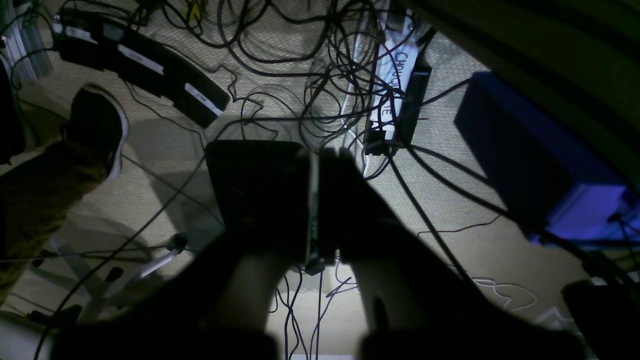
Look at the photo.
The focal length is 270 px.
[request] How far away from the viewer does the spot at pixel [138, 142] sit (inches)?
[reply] 30.3 inches
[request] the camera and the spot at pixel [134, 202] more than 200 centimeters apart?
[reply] nope
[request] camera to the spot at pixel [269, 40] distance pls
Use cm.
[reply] 58.4 centimeters
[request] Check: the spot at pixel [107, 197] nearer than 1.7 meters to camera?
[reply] yep
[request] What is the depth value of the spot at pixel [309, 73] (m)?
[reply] 0.625 meters
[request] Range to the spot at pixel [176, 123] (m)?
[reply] 0.725 meters
